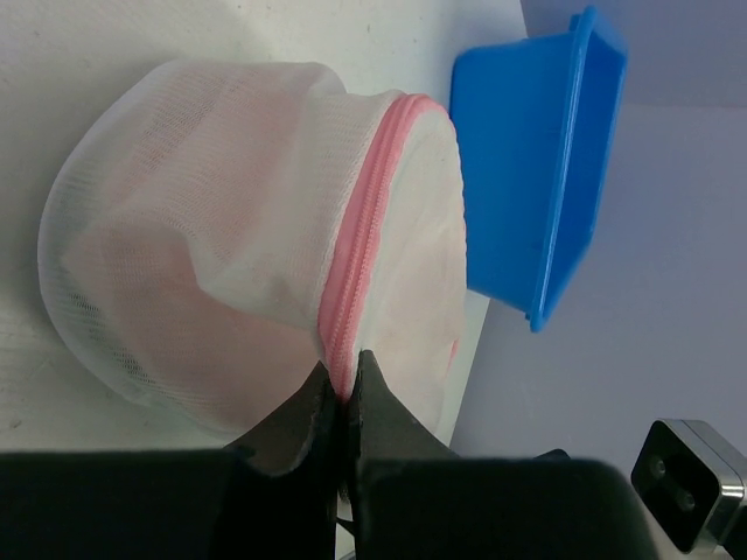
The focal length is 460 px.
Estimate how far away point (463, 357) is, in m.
0.719
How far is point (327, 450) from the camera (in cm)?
7.4
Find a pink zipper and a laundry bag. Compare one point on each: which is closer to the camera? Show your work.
Pink zipper: pixel (358, 238), depth ≈ 10.6 cm
Laundry bag: pixel (252, 222), depth ≈ 13.1 cm
Compare the depths: 10.6 < 13.1
Closer: pink zipper
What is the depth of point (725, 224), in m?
0.692
